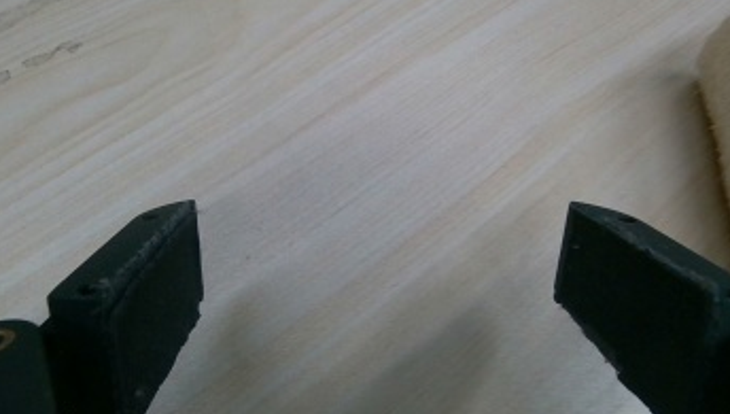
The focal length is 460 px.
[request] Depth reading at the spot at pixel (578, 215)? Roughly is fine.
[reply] approx. 9 cm
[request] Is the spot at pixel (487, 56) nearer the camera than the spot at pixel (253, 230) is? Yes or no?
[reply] no
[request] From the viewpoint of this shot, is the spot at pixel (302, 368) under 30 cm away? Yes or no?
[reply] yes
